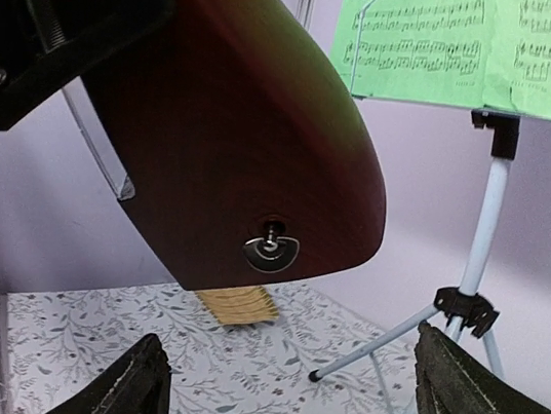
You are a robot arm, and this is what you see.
Q1. If the gripper's shell got scuffed by the page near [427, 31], which side, left or right in the camera's view, would the scuff least likely be on?
A1. left

Q2. Does the left half of the photo contain more or less of the page than the right half?
A2. less

